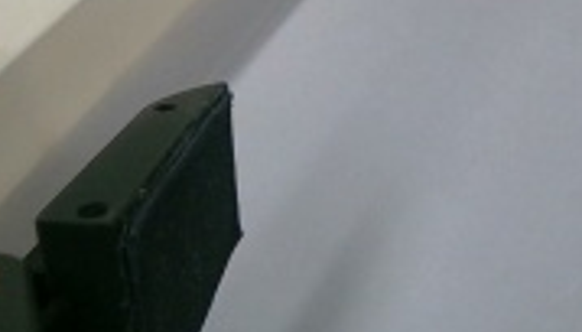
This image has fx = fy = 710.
Of the spot at pixel <518, 327> and the spot at pixel <427, 89>, which has the smaller depth? spot at pixel <518, 327>
Depth to the spot at pixel <69, 151>, please. Answer in cm. Number only. 18.3
Can you measure the spot at pixel <460, 203> to the spot at pixel <190, 190> (cm)? Number only. 11.1
Can you tell me whether the spot at pixel <190, 190> or the spot at pixel <8, 69> is closer to the camera? spot at pixel <190, 190>
